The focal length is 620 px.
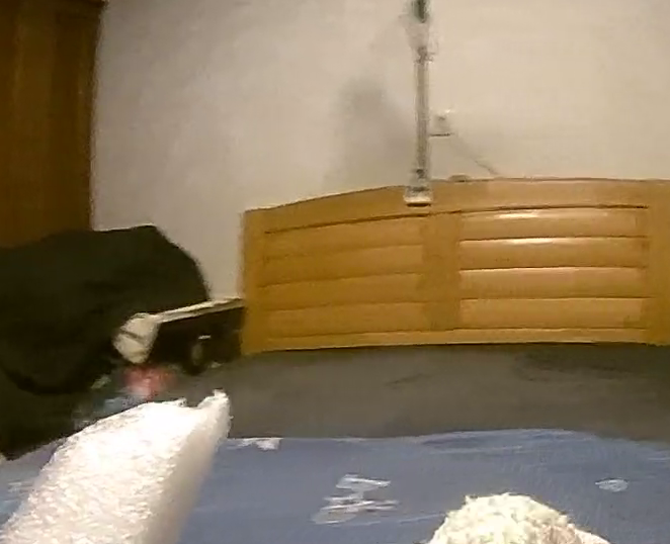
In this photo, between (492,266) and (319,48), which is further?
(319,48)

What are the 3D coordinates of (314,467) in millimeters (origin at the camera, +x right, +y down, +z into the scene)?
(-36, 296, 926)

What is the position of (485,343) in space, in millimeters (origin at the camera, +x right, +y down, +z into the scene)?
(463, 218, 1877)

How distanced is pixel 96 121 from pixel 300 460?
221.5cm

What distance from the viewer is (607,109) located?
1800mm

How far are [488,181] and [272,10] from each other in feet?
3.609

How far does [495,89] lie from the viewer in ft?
6.385

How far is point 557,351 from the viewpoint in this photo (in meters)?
1.690

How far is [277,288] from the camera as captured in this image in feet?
7.228

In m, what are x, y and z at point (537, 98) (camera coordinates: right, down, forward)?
(0.606, -0.585, 1.889)

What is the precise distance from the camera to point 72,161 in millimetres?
2525

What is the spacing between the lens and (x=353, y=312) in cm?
207.0

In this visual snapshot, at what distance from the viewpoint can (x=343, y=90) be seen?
215.5cm

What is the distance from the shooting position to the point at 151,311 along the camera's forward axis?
201.0 centimetres

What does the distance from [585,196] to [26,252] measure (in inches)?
72.31

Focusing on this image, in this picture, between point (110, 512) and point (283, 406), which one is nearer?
point (110, 512)

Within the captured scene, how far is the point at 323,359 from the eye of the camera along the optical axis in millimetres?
1916

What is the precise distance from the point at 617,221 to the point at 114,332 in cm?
155.8

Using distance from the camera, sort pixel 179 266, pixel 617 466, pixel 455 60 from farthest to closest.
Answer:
pixel 179 266 → pixel 455 60 → pixel 617 466

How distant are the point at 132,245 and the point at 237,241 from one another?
1.323 feet

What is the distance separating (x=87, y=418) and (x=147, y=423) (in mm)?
1709

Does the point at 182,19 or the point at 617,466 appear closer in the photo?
the point at 617,466

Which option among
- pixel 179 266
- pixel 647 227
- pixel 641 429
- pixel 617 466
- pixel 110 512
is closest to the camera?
pixel 110 512
